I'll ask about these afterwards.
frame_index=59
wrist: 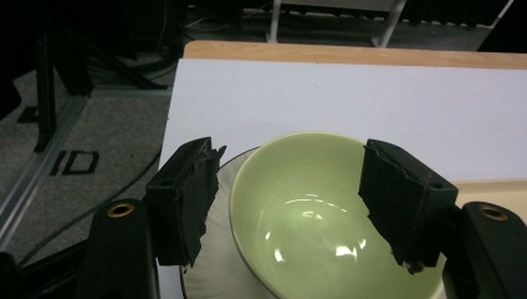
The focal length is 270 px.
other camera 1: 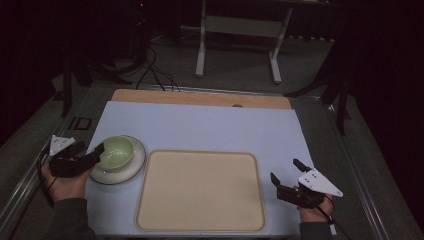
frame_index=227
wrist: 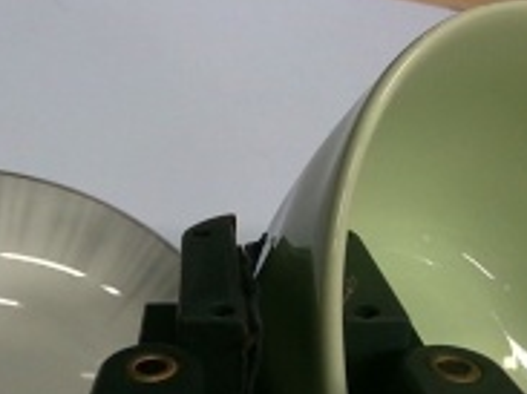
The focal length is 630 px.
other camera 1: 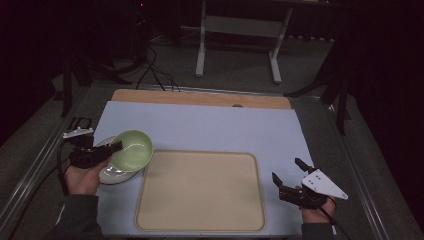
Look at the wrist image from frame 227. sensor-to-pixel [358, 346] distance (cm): 8
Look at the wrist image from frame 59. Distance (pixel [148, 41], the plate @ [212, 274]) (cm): 145
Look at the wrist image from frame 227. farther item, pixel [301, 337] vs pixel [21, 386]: pixel [21, 386]
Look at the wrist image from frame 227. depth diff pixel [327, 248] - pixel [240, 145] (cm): -23
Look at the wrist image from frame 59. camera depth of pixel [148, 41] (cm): 137
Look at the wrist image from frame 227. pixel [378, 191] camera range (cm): 17
